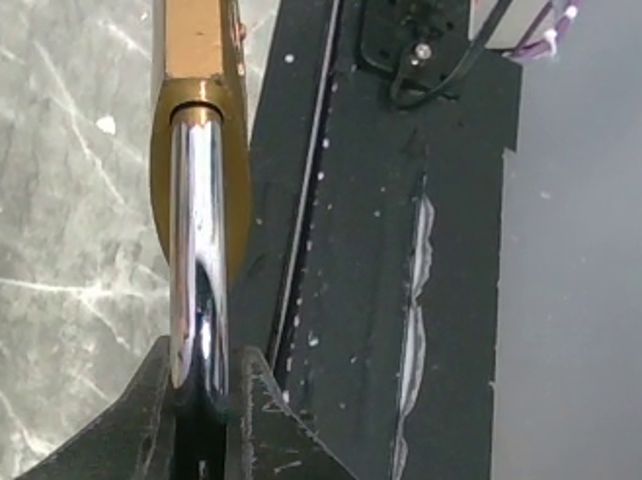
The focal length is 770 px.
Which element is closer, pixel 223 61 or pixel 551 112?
pixel 223 61

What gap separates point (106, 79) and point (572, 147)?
292mm

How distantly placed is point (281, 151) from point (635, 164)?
0.248 metres

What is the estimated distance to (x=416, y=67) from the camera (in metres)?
0.457

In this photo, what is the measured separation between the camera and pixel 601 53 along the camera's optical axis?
54.4 cm

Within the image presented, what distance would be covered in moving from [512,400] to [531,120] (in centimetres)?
18.1

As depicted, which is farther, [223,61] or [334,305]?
[334,305]

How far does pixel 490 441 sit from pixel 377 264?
10.8 centimetres

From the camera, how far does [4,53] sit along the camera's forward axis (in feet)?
1.183

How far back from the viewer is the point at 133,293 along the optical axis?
347 mm

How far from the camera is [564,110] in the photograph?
0.508 metres

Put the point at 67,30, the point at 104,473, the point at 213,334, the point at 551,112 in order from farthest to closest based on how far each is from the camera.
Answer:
the point at 551,112 > the point at 67,30 > the point at 213,334 > the point at 104,473

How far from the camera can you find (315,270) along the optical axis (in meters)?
0.391

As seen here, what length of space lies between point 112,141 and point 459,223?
195mm

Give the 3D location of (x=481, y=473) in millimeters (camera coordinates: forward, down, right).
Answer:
(387, 117, 80)

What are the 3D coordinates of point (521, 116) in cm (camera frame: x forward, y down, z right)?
(48.9, -7.6, 12.3)

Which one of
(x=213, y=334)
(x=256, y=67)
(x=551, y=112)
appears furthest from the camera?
(x=551, y=112)

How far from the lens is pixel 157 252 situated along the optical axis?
0.359 meters

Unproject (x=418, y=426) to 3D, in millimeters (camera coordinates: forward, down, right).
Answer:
(381, 93, 48)

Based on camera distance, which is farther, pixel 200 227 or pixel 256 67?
pixel 256 67

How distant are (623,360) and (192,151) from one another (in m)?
0.403

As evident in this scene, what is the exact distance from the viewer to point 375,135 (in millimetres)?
437

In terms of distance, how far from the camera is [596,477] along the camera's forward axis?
41.8 cm
